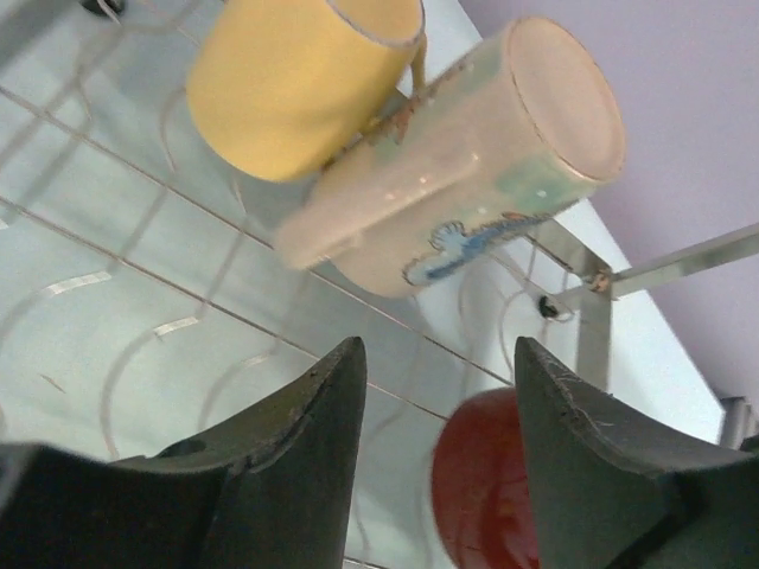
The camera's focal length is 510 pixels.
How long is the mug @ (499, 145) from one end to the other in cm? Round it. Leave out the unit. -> 16
